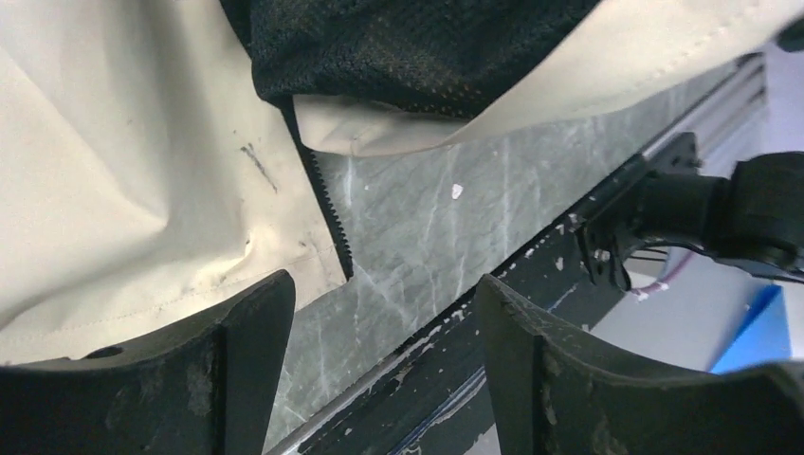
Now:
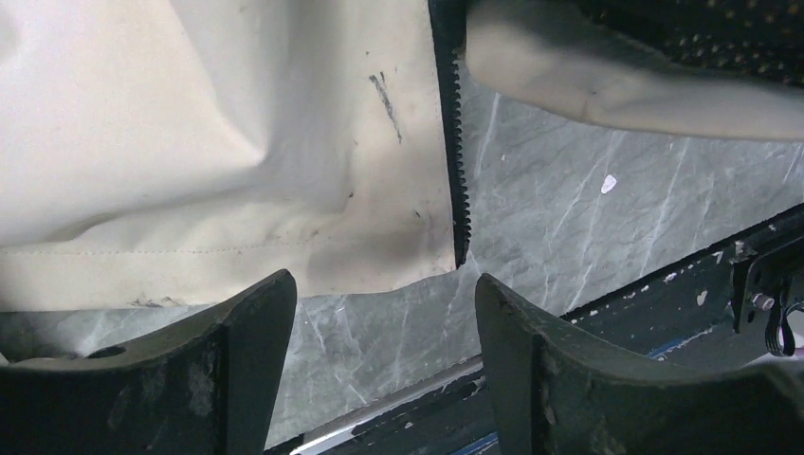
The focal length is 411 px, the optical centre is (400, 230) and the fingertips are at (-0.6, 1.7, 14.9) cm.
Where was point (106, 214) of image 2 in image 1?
[34, 298]
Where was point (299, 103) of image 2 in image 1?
[186, 177]
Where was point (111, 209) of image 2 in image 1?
[40, 291]
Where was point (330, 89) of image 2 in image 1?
[210, 163]
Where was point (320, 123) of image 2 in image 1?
[207, 189]
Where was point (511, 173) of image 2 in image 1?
[376, 198]
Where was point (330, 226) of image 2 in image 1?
[235, 270]
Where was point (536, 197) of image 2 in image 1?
[402, 213]
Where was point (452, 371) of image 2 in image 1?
[374, 372]
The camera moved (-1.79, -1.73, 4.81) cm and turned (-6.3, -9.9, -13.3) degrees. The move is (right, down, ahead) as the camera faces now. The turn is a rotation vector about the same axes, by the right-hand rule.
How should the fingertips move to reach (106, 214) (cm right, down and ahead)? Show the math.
Match in image 1: (34, 298)
Lens distortion: small
Without the rotation = (34, 298) rotated by (6.3, 9.9, 13.3) degrees = (145, 180)
Parallax in x = 145 - 106 = 39 px
Pixels from centre = 145 - 400 = -255 px
Depth = (focal length * move right - pixels from centre * move ahead) / parallax = (411 * (-1.79) - (-255) * 4.81) / 39 = (-735.69 - (-1226.55)) / 39 = 490.86 / 39 = 12.6 cm
Right of the camera = (x - centre x) * depth / focal length = (106 - 400) * 12.6 / 411 = -9.0 cm
Down from the camera = (y - centre y) * depth / focal length = (214 - 230) * 12.6 / 411 = -0.5 cm
Offset = (right, down, depth) - fingertips = (-9.0, -0.5, 12.6) - (-0.6, 1.7, 14.9) = (-8.4, -2.2, -2.3) cm
Between the fingers? no
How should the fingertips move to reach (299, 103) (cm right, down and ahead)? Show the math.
Match in image 1: (186, 177)
Lens distortion: small, but the point shifts too little to triangulate reliably
Depth: about 12.9 cm
Right of the camera = (x - centre x) * depth / focal length = (299 - 400) * 12.9 / 411 = -3.2 cm
Down from the camera = (y - centre y) * depth / focal length = (103 - 230) * 12.9 / 411 = -4.0 cm
Offset = (right, down, depth) - fingertips = (-3.2, -4.0, 12.9) - (-0.6, 1.7, 14.9) = (-2.6, -5.7, -2.0) cm
Between the fingers? no
